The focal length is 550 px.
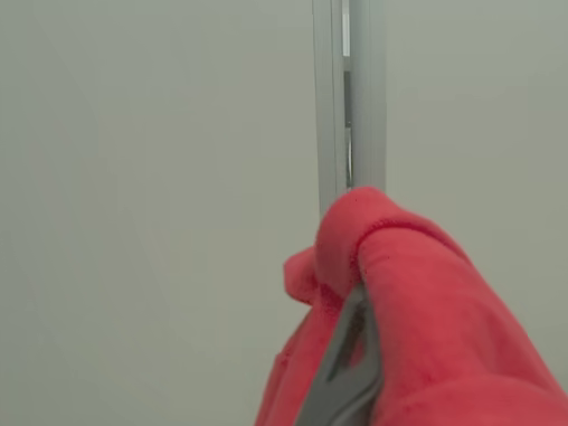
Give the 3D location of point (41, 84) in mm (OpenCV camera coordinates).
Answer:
(-199, -106, 509)

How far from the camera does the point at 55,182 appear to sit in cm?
52.6

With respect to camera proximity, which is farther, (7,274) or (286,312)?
(286,312)

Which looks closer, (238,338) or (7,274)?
(7,274)

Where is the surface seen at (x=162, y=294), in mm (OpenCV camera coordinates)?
(-116, 81, 564)

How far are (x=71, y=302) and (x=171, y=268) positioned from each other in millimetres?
92

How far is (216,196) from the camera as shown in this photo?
1.835ft

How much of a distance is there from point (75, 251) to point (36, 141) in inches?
3.96

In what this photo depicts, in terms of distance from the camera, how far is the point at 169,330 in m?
0.57

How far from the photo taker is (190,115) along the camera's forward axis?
21.28 inches

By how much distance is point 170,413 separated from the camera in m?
0.59

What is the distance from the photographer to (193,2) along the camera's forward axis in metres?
0.52

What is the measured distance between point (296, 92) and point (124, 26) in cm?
16.0

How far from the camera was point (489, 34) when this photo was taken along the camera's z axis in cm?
57.6

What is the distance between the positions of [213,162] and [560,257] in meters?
0.45

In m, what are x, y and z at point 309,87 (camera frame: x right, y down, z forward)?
(0.026, -0.124, 0.561)

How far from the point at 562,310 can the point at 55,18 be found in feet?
2.13

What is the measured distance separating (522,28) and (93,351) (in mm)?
556

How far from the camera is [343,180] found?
58.5 cm

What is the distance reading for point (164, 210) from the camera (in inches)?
21.68
